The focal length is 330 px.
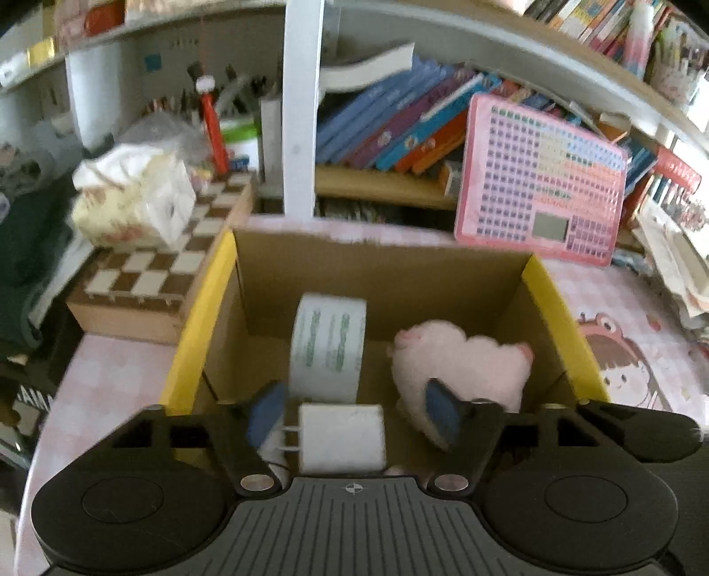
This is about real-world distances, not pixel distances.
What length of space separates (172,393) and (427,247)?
0.183 meters

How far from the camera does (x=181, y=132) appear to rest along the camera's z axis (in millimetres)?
373

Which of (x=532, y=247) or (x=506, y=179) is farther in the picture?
(x=532, y=247)

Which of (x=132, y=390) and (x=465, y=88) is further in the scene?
(x=465, y=88)

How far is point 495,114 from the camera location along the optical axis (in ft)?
1.192

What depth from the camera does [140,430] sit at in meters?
0.074

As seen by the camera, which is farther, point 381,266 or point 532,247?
point 532,247

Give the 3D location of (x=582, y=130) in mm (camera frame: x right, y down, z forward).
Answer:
(349, -272, 368)

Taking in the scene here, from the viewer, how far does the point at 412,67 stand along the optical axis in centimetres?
36.7

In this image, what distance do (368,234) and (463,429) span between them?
369 millimetres

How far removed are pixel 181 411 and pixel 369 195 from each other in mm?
384

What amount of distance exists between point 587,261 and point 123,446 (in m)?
0.598

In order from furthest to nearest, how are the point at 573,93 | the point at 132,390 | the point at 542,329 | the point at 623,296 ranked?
the point at 573,93
the point at 623,296
the point at 132,390
the point at 542,329

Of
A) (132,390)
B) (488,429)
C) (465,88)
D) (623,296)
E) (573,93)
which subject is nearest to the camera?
(488,429)

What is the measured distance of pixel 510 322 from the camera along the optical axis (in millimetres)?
263

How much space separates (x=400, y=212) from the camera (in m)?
0.525

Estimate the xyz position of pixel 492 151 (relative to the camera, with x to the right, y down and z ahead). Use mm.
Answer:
(183, -208, 383)

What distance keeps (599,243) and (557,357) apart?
1.273 feet

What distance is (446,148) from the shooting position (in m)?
0.435

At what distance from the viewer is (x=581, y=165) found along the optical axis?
1.275 feet

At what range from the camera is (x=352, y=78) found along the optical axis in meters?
0.340

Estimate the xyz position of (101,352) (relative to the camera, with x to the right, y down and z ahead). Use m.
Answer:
(-0.254, 0.046, 0.258)

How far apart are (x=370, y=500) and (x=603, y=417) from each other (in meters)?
0.139
